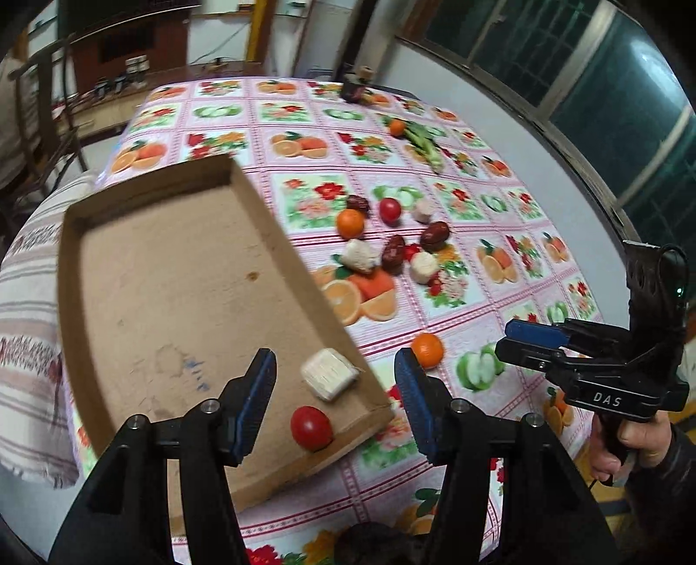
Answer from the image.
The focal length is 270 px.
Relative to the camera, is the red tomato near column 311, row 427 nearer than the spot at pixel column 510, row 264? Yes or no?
yes

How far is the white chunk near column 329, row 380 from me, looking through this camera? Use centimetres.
~18.2 cm

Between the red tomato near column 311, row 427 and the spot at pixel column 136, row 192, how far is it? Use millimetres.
~282 mm

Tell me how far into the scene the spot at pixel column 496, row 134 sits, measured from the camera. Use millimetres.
~1108 mm

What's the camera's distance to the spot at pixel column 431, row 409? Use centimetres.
~7.8 cm

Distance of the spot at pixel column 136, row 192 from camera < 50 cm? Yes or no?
yes

